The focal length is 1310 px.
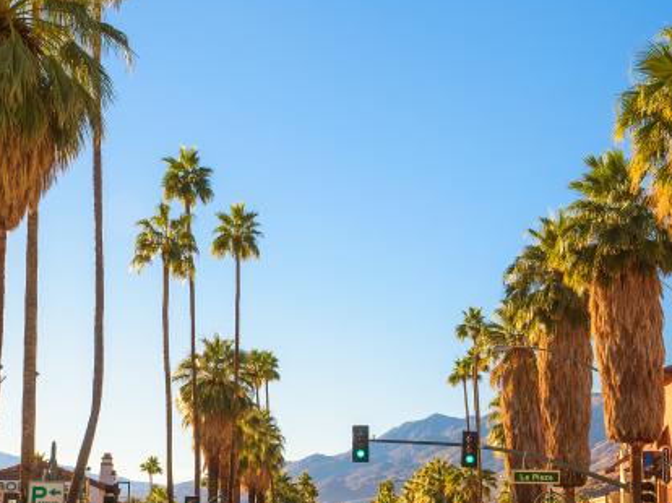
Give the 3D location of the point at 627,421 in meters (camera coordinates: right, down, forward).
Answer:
(9.95, 5.80, 45.09)

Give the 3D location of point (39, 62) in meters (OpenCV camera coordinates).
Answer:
(-5.56, -3.55, 24.62)

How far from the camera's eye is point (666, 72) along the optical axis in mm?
33839

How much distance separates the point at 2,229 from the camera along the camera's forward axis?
79.9ft

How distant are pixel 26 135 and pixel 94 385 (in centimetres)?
1218

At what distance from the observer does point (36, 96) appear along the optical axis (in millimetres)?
24067

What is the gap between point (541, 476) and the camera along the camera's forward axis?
160ft

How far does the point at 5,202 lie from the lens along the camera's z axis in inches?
943

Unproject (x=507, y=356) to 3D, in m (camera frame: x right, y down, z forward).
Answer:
(8.22, 5.04, 63.25)

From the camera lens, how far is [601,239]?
45.6 metres

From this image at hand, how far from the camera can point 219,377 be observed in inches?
3084

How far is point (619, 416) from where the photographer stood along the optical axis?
45.3m

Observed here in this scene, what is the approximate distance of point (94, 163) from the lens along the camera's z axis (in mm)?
36587
